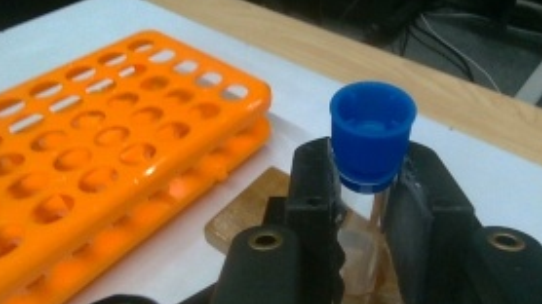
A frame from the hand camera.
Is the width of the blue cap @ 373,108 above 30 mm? no
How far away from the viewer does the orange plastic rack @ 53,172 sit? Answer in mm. 201 mm or so.
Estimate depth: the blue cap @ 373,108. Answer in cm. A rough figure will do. The blue cap @ 373,108 sits about 9 cm away.
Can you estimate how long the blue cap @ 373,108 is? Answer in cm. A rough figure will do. About 2 cm.
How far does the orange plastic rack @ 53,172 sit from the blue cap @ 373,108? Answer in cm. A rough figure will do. It's about 18 cm.
